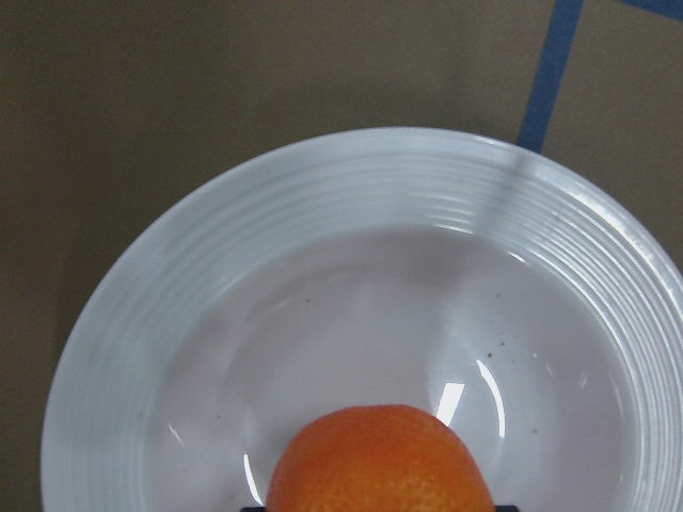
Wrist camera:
Q1. If I'm looking through this camera, how far away is the point at (472, 105)? Tell me briefly.
A1. Looks like 18.1 cm.

Q2. Measure how far the point at (542, 277) and the point at (454, 37) are from each other. Tell me briefly.
A2. roughly 9.0 cm

Q3. So which is further, the point at (310, 404) or the point at (559, 226)? Tell me briefly.
A3. That would be the point at (310, 404).

